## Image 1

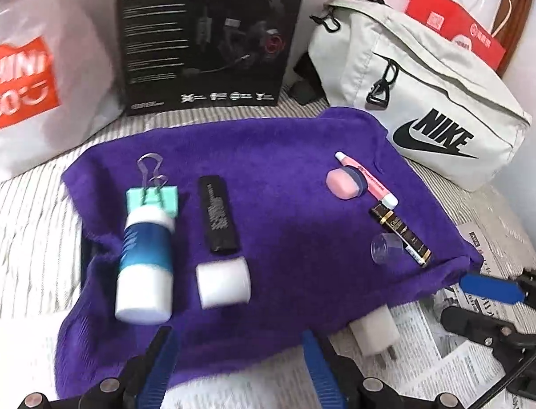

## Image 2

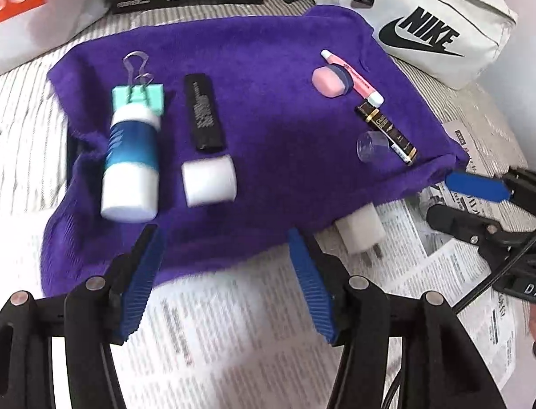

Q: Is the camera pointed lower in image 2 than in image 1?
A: yes
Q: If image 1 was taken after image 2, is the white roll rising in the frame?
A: no
